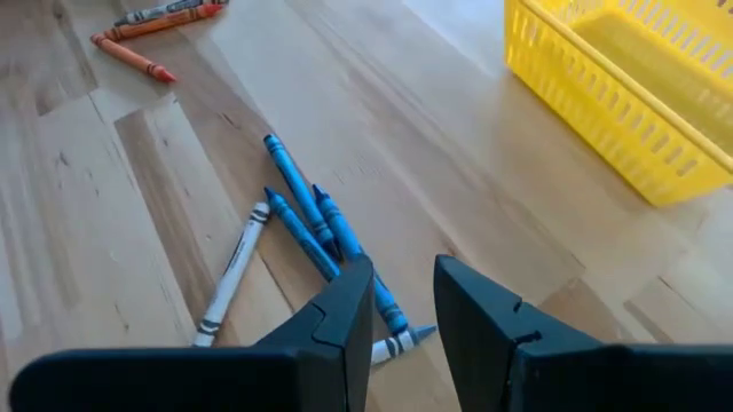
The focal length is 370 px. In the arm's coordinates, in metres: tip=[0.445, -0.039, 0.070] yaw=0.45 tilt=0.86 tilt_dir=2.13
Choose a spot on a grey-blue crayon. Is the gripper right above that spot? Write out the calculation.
Grey-blue crayon: pixel (276, 148)
Where the gripper would land: (416, 321)
Gap right in the image ≈ -0.077 m
Gap up in the image ≈ 0.100 m
Image right, in the arm's axes = (cos(yaw), sin(yaw)) = (cos(0.45), sin(0.45)) = (0.900, 0.435)
Image up, in the arm's axes = (-sin(yaw), cos(yaw)) = (-0.435, 0.900)
Move = gap right × image right + gap up × image up = -0.077 × (0.900, 0.435) + 0.100 × (-0.435, 0.900) = (-0.113, 0.057) m
Target = tip + move = (0.445, -0.039) + (-0.113, 0.057) = (0.332, 0.018) m
Length of the move = √((-0.113)² + 0.057²) = 0.127 m
Lined up (within 0.02 m)? 0.127 ≥ 0.02, so no
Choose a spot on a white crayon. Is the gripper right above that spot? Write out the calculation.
White crayon: pixel (227, 285)
Where the gripper would land: (416, 321)
Gap right in the image ≈ -0.094 m
Gap up in the image ≈ 0.018 m
Image right, in the arm's axes = (cos(yaw), sin(yaw)) = (cos(0.45), sin(0.45)) = (0.900, 0.435)
Image up, in the arm's axes = (-sin(yaw), cos(yaw)) = (-0.435, 0.900)
Move = gap right × image right + gap up × image up = -0.094 × (0.900, 0.435) + 0.018 × (-0.435, 0.900) = (-0.092, -0.025) m
Target = tip + move = (0.445, -0.039) + (-0.092, -0.025) = (0.353, -0.064) m
Length of the move = √((-0.092)² + (-0.025)²) = 0.095 m
Lined up (within 0.02 m)? 0.095 ≥ 0.02, so no
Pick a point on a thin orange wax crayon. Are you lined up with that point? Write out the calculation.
Thin orange wax crayon: pixel (116, 50)
Where the gripper would land: (416, 321)
Gap right in the image ≈ -0.212 m
Gap up in the image ≈ 0.196 m
Image right, in the arm's axes = (cos(yaw), sin(yaw)) = (cos(0.45), sin(0.45)) = (0.900, 0.435)
Image up, in the arm's axes = (-sin(yaw), cos(yaw)) = (-0.435, 0.900)
Move = gap right × image right + gap up × image up = -0.212 × (0.900, 0.435) + 0.196 × (-0.435, 0.900) = (-0.276, 0.084) m
Target = tip + move = (0.445, -0.039) + (-0.276, 0.084) = (0.169, 0.045) m
Length of the move = √((-0.276)² + 0.084²) = 0.288 m
Lined up (within 0.02 m)? 0.288 ≥ 0.02, so no
